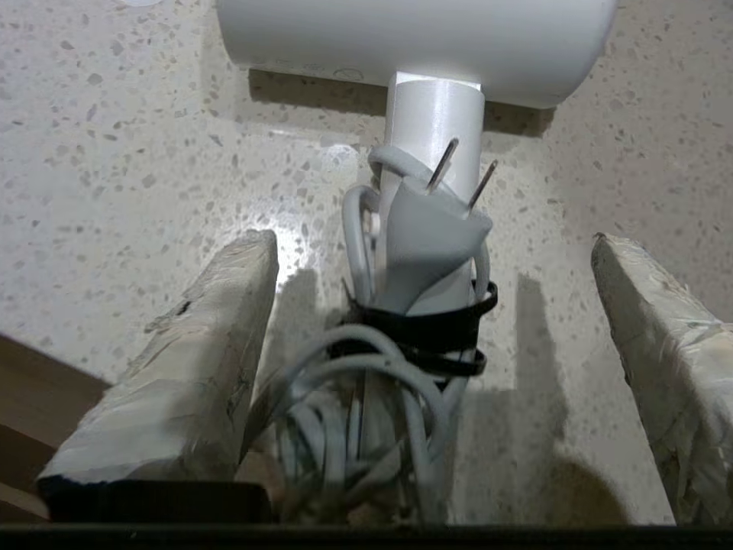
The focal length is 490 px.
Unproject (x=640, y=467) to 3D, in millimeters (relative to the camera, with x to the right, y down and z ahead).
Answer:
(124, 87, 212)

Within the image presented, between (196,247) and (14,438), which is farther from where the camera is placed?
(14,438)

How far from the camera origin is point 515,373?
0.20 metres

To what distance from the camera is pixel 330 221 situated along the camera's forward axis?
0.20 meters

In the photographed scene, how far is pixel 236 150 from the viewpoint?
0.638 feet

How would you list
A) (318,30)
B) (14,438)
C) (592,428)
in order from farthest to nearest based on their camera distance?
(14,438) → (592,428) → (318,30)

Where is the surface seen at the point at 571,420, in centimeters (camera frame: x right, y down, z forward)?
(8.8, 6.2, 20.4)

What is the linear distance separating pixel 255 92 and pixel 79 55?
65 mm

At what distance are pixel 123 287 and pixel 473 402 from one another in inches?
5.54

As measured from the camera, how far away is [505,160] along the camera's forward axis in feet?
0.69

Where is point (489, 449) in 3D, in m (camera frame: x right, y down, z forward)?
(0.050, 0.071, 0.197)

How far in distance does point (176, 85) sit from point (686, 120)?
228 millimetres

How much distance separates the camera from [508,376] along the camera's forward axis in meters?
0.20

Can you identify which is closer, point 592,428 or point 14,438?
point 592,428

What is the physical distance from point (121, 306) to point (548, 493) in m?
0.18

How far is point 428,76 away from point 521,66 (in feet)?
0.11

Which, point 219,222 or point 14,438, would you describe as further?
point 14,438

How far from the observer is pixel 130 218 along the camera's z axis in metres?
0.19

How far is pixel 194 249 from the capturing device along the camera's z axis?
0.19 metres

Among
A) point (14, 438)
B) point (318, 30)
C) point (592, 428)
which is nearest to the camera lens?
point (318, 30)

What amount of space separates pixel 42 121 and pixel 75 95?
0.050ft

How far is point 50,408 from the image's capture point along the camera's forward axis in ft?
2.33

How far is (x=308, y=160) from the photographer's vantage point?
19.7 cm
